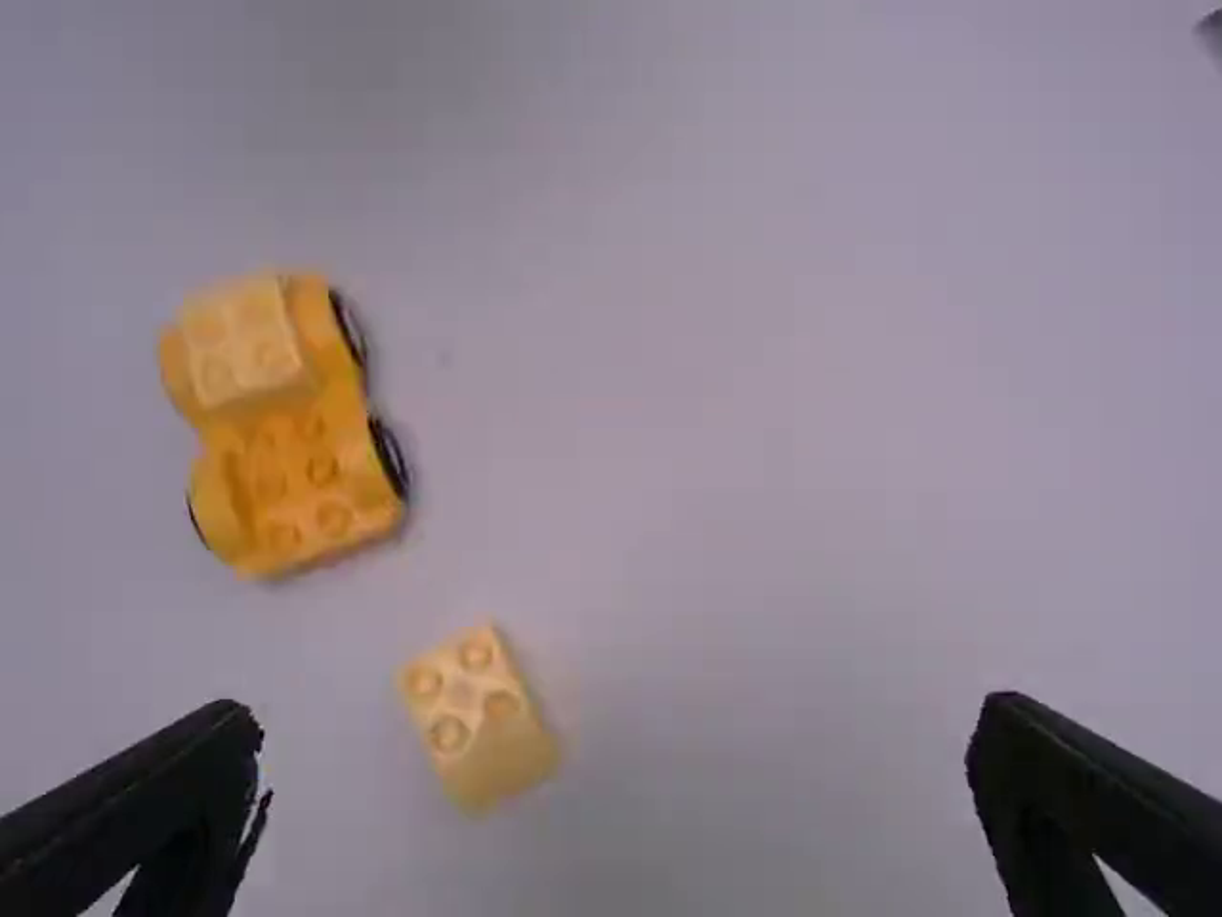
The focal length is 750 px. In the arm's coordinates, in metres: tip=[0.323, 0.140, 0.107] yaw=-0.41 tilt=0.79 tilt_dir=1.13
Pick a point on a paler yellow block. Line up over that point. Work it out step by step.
Paler yellow block: at (489, 746)
Where the gripper would land: (607, 733)
Gap right in the image ~ -0.036 m
Gap up in the image ~ -0.003 m
Image right, in the arm's axes = (cos(yaw), sin(yaw)) = (cos(-0.41), sin(-0.41)) = (0.917, -0.399)
Image up, in the arm's axes = (-sin(yaw), cos(yaw)) = (0.399, 0.917)
Move = gap right * image right + gap up * image up = -0.036 * (0.917, -0.399) + (-0.003) * (0.399, 0.917) = (-0.034, 0.012) m
Goal = tip + move = (0.323, 0.140) + (-0.034, 0.012) = (0.289, 0.152) m
Length of the move = sqrt((-0.034)**2 + 0.012**2) = 0.036 m
Lined up before moving (within 0.02 m)? 0.036 >= 0.02, so no
